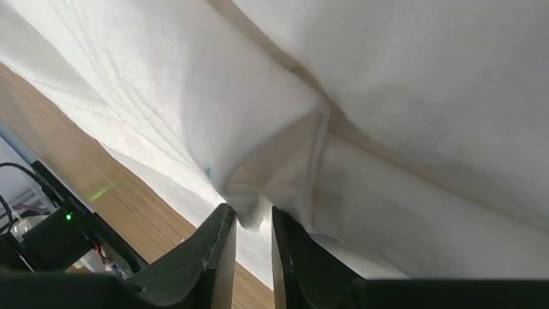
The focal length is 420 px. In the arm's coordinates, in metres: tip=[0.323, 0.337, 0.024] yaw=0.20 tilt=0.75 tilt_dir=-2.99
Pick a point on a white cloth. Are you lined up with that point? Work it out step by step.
White cloth: at (441, 23)
Spot straight below the gripper: (259, 204)
Gap right in the image: about 0.040 m
Gap up in the image: about 0.088 m
Image right, in the arm's axes = (cos(yaw), sin(yaw)) = (cos(0.20), sin(0.20)) = (0.980, 0.199)
Image up, in the arm's axes = (-sin(yaw), cos(yaw)) = (-0.199, 0.980)
Move = gap right * image right + gap up * image up = 0.040 * (0.980, 0.199) + 0.088 * (-0.199, 0.980) = (0.022, 0.094) m
New position = tip + move = (0.323, 0.337) + (0.022, 0.094) = (0.345, 0.431) m
Distance to move = sqrt(0.022^2 + 0.094^2) = 0.097 m
Lined up (within 0.02 m)? 0.097 >= 0.02, so no
